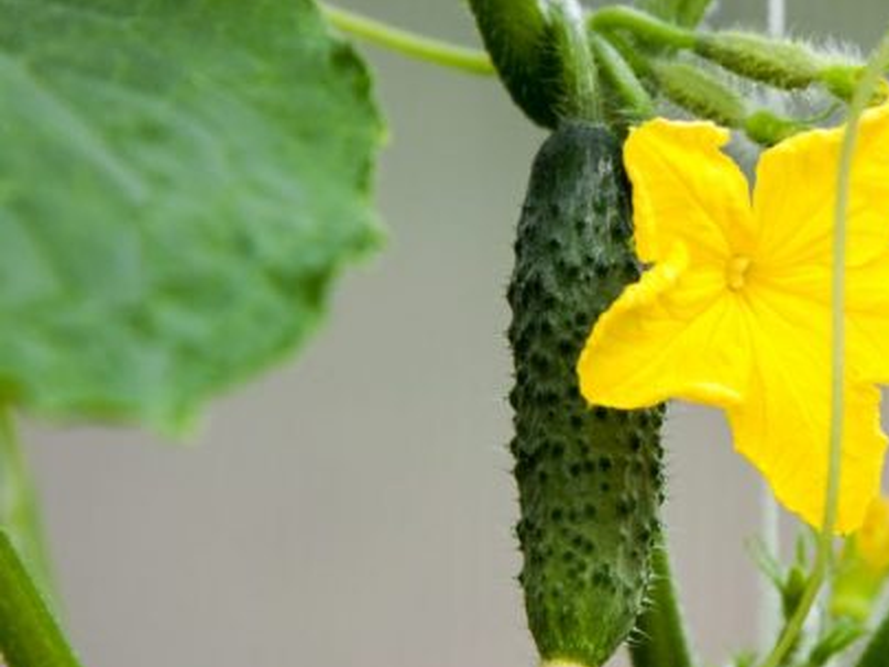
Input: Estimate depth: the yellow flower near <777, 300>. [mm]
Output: approx. 470mm
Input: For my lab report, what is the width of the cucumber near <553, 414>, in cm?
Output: approx. 2.0cm
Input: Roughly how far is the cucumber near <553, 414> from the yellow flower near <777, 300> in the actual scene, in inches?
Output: approx. 1.3in
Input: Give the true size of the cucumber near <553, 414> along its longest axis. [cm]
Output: approx. 7.3cm
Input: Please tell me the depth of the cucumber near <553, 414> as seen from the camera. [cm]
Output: approx. 47.0cm
